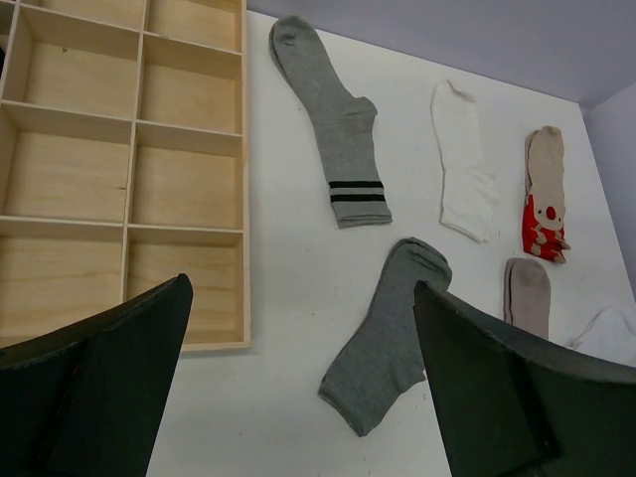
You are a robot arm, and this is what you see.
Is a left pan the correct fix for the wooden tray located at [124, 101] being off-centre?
yes
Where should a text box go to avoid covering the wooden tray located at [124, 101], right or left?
right
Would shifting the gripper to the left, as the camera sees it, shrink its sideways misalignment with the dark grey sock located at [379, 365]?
no
